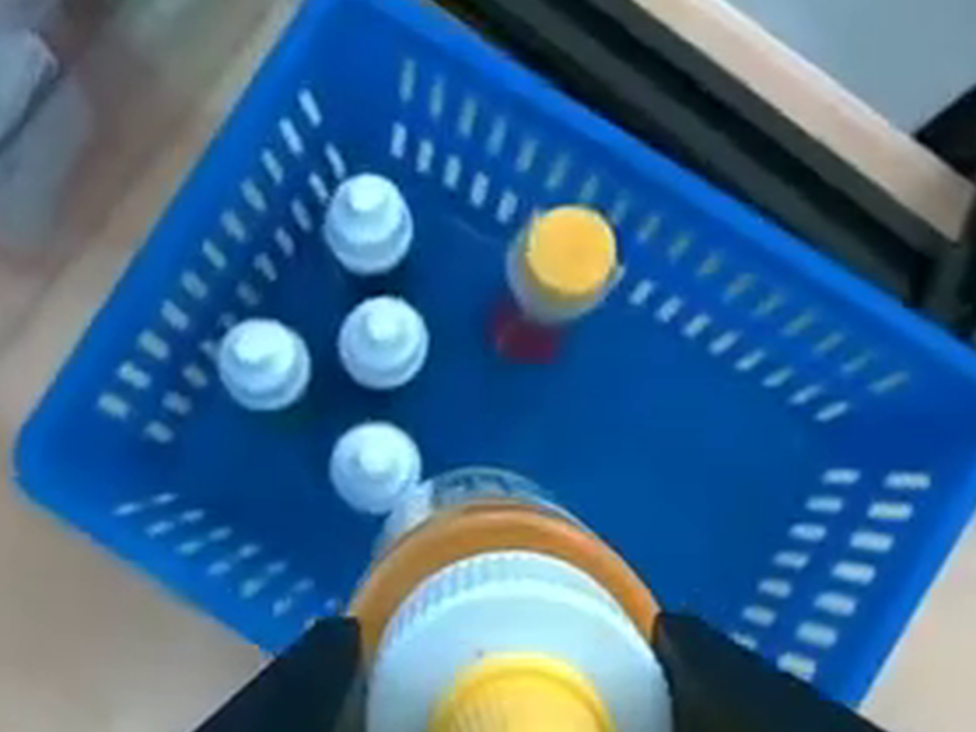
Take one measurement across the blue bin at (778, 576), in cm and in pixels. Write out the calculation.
Real size ≈ 15.5 cm
Edge pixels: (167, 214), (883, 666)
Size in pixels = √((883 - 167)² + (666 - 214)²) = 847 px
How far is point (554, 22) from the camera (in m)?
0.253
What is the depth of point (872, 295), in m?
0.212
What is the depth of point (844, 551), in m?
0.233
